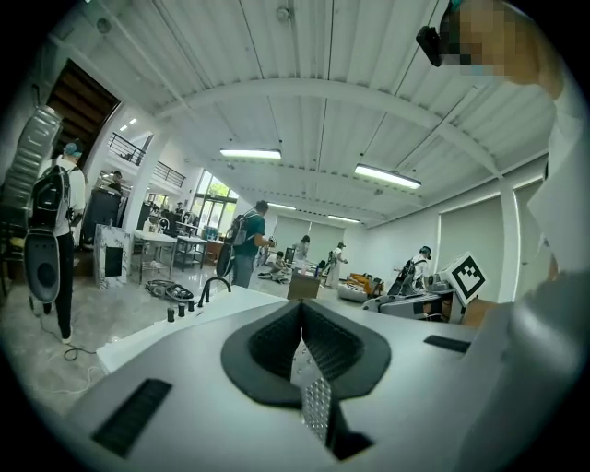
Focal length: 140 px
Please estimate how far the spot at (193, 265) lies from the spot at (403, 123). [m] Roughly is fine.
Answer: 5.08 meters.
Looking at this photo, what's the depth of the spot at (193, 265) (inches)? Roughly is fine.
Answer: 125 inches.
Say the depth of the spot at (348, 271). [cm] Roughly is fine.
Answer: 480 centimeters.
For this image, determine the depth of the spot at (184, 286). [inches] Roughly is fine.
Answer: 80 inches.
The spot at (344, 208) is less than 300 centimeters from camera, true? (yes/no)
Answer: No.
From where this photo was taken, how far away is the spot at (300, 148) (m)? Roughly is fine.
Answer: 2.28 meters.
